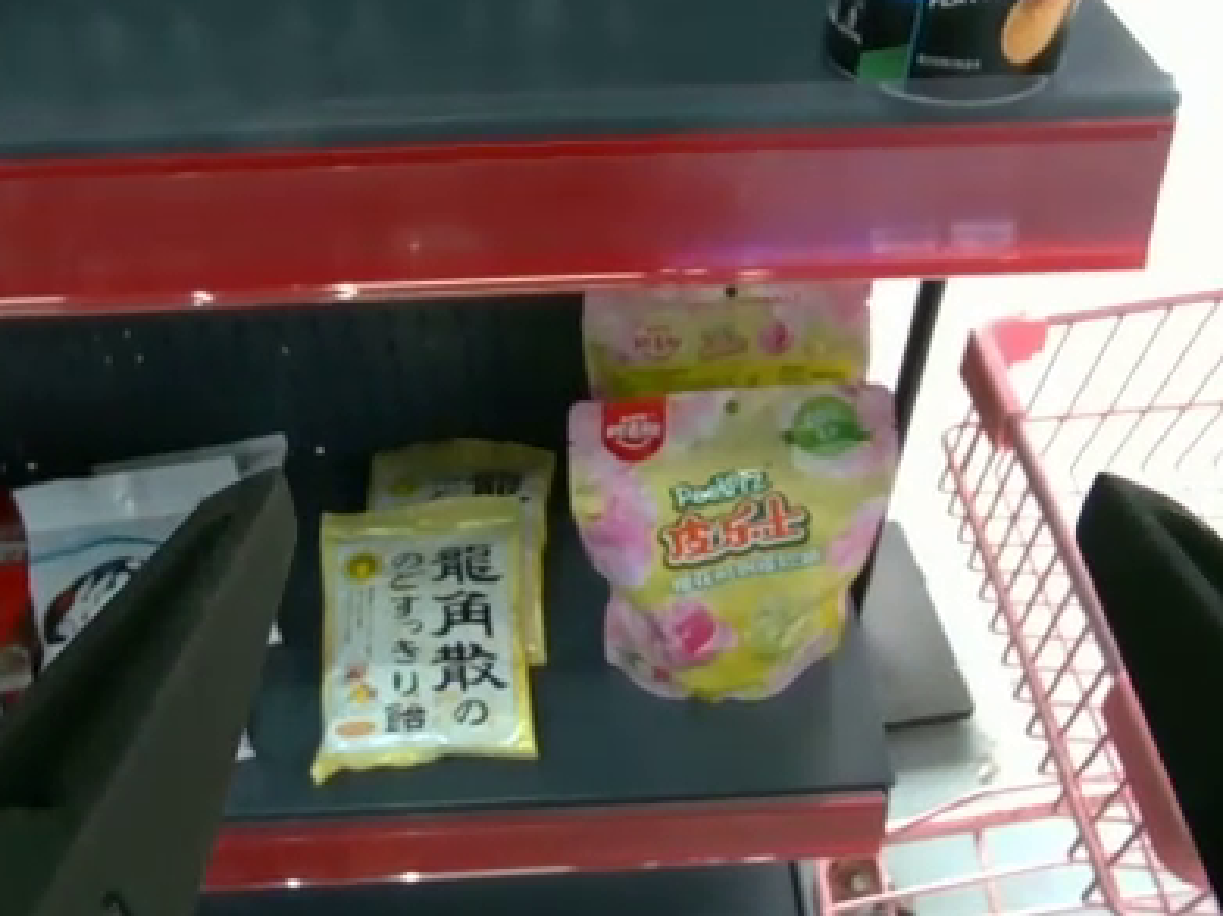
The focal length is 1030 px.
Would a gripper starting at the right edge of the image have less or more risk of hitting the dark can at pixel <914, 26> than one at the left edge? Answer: More.
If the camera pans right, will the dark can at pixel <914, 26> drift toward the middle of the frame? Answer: Yes.
